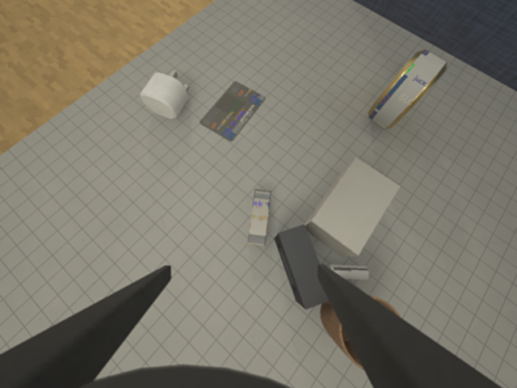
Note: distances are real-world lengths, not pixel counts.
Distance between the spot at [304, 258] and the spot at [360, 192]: 89 mm
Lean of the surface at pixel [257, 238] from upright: 90 degrees
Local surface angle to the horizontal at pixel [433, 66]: 3 degrees
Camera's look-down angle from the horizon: 72 degrees
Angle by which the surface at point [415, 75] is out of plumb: 62 degrees
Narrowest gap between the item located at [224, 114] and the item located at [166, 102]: 28 mm
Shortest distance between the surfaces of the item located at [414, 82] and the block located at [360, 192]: 70 mm
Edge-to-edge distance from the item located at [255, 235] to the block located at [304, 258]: 10 mm
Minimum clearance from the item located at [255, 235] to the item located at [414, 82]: 157 mm
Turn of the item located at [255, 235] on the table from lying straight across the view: 83 degrees
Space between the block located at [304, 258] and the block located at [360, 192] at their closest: 8 mm
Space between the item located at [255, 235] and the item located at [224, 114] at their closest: 78 mm
